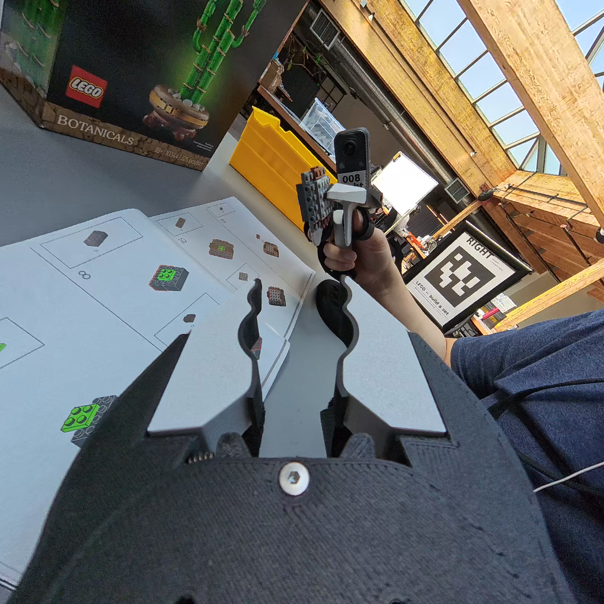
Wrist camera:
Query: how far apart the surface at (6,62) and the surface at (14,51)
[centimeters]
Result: 1.6cm
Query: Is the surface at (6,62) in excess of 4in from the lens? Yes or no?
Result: yes
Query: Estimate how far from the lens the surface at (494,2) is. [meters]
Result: 2.868m
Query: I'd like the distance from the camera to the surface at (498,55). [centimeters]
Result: 315.4cm
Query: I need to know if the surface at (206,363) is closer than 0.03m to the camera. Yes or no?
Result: no
